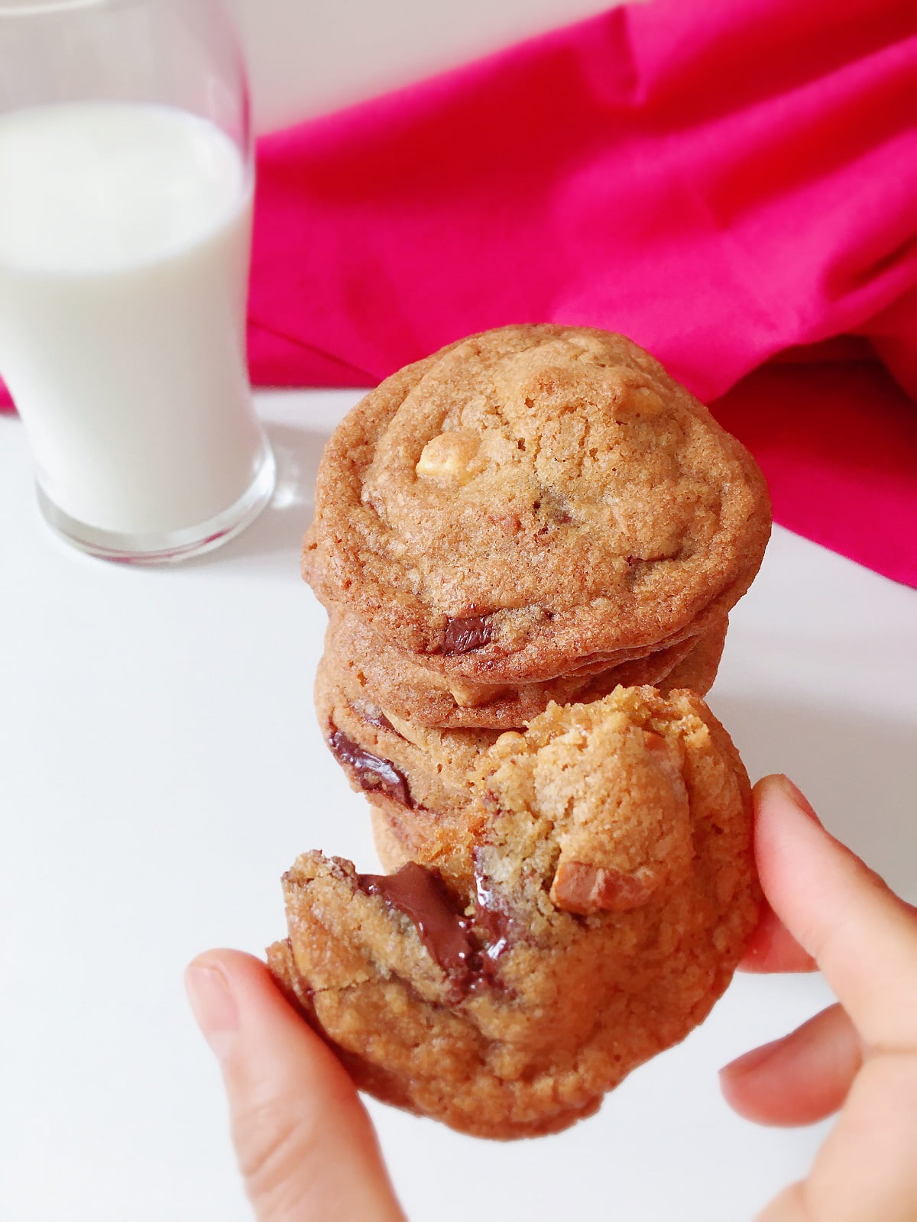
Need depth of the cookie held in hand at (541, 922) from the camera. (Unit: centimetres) That's 28.9 cm.
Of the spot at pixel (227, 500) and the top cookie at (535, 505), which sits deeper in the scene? That would be the spot at pixel (227, 500).
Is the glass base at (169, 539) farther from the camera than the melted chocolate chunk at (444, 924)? yes
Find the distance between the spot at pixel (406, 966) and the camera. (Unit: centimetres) 28.8 cm or so.
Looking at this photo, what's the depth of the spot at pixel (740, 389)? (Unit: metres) 0.496 m.
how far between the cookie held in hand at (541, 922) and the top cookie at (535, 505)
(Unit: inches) Around 3.4 in, point to point.
